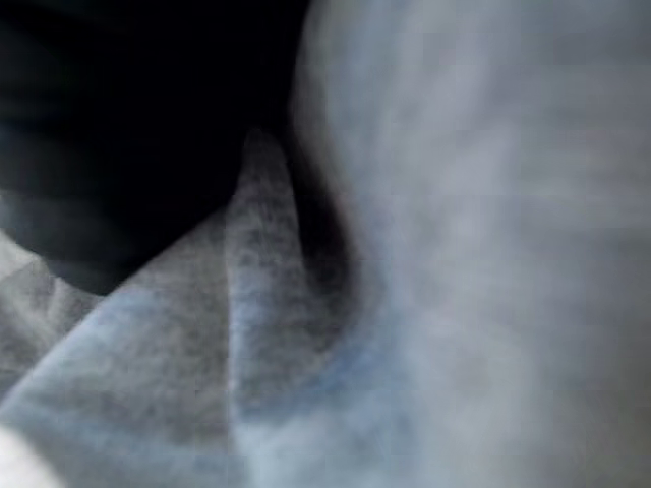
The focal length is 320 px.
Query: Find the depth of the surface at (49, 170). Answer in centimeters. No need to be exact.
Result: Somewhere near 5 centimeters.
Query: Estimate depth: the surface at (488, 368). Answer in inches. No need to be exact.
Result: It's roughly 3 inches from the lens.
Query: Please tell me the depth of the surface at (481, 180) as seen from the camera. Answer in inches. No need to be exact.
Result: Approximately 2 inches.
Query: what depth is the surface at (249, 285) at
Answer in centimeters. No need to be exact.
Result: That's 6 centimeters.
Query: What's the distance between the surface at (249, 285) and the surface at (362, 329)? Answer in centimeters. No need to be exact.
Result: Approximately 2 centimeters.
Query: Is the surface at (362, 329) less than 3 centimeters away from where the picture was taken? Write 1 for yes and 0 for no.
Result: 0
